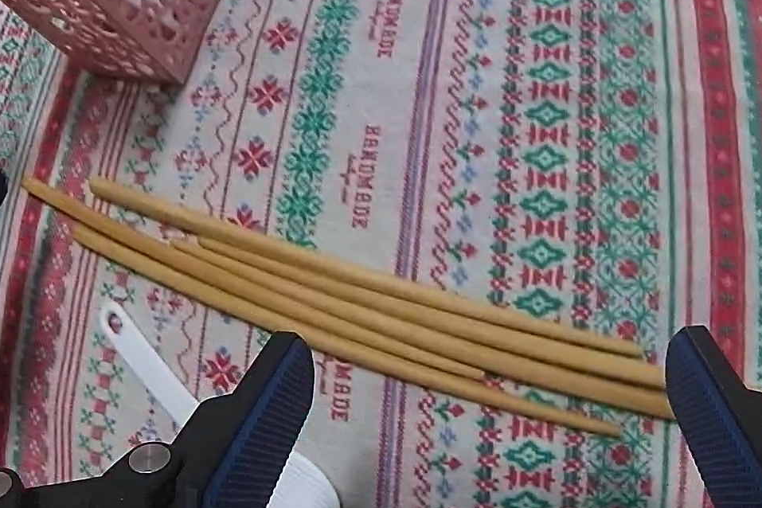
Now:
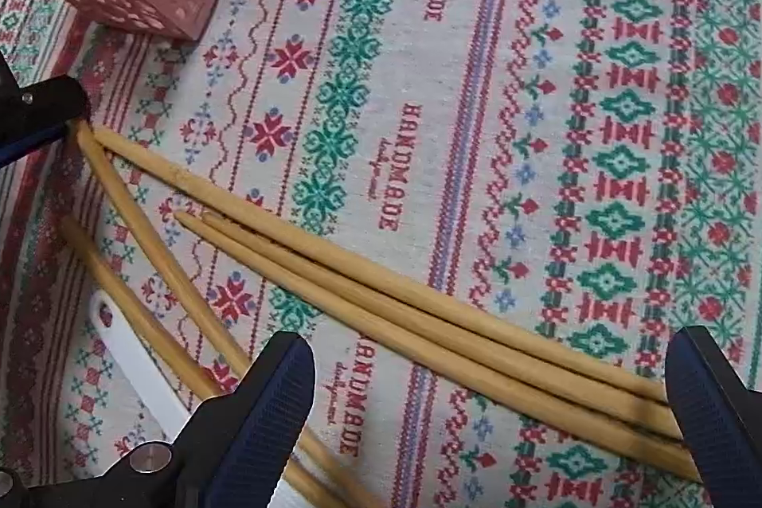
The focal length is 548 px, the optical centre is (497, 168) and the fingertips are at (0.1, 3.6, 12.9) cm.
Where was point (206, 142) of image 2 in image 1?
[198, 169]
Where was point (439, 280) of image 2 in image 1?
[404, 265]
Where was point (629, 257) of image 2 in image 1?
[558, 233]
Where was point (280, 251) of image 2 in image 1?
[265, 260]
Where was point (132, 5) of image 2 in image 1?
[128, 53]
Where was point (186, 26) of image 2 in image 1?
[175, 71]
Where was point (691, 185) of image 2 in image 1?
[603, 172]
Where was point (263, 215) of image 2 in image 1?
[247, 231]
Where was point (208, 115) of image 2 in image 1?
[198, 146]
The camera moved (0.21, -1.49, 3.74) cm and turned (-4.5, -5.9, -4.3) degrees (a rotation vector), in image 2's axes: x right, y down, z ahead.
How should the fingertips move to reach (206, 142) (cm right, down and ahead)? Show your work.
Same point in image 1: (198, 169)
Lens distortion: too large to triangulate
Depth by eye ≈ 16.8 cm
Right of the camera ≈ -10.0 cm
Down from the camera ≈ -0.9 cm
From the fingertips = (right, down, depth) - fingertips = (-10.0, -0.9, 16.8) - (0.1, 3.6, 12.9) = (-10.1, -4.5, 3.9) cm
Between the fingers? no
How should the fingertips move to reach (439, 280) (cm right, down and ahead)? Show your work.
Same point in image 1: (404, 265)
Lens distortion: small
With the camera's turn undone = (404, 265) rotated by (4.5, 5.9, 4.3) degrees = (457, 215)
Shift in y = 215 - 280 = -65 px
Pixels from centre = 215 - 168 = 47 px
Depth = (focal length × move down - pixels from centre × move ahead) / shift = (548 × (-1.49) - 47 × 3.74) / (-65) = (-816.52 - 175.78) / (-65) = -992.3 / (-65) = 15.3 cm
Right of the camera = (x - centre x) × depth / focal length = (439 - 497) × 15.3 / 548 = -1.6 cm
Down from the camera = (y - centre y) × depth / focal length = (280 - 168) × 15.3 / 548 = 3.1 cm
From the fingertips = (right, down, depth) - fingertips = (-1.6, 3.1, 15.3) - (0.1, 3.6, 12.9) = (-1.7, -0.5, 2.4) cm
Between the fingers? no
